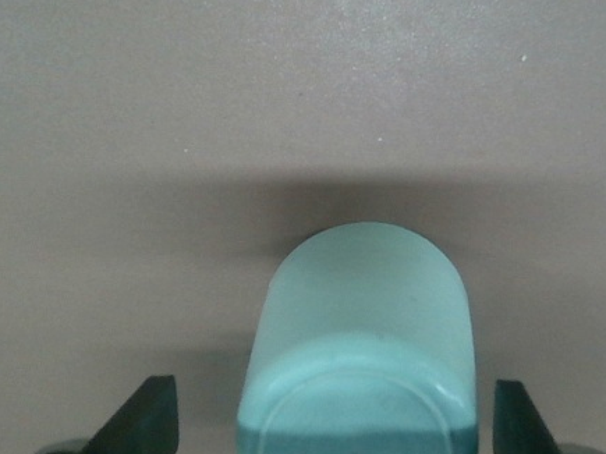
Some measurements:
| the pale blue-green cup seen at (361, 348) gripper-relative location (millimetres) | 7 to the right, then 32 up, then 43 back |
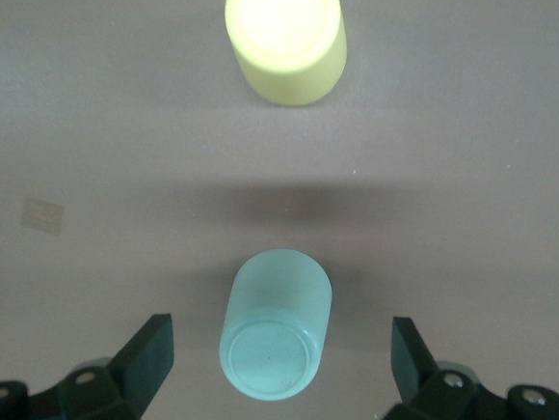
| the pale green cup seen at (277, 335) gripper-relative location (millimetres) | 7 to the left, then 23 down, then 35 forward |
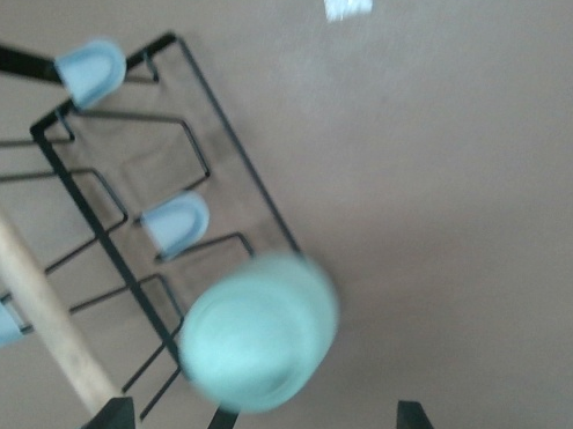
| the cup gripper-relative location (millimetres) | 8 to the left, then 10 up, then 65 forward |
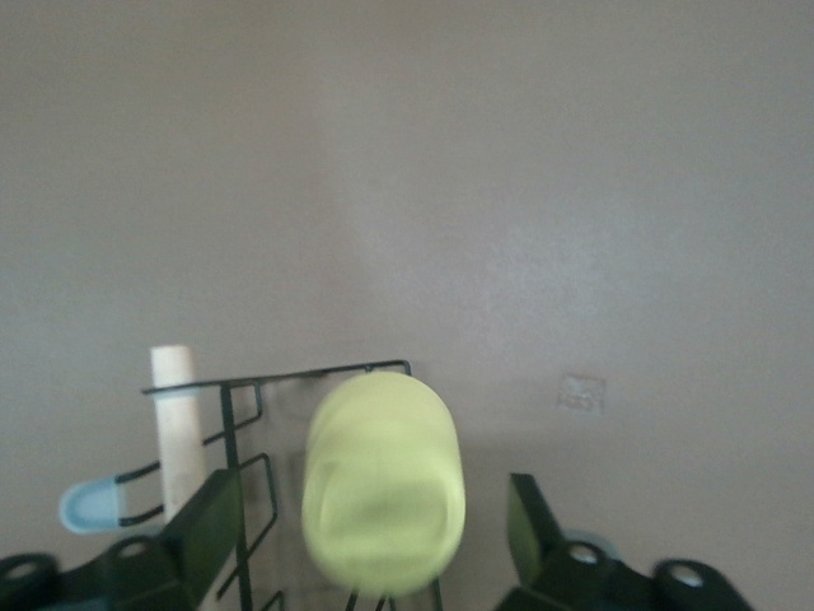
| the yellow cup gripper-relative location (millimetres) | 2 to the right, then 0 up, then 1 forward |
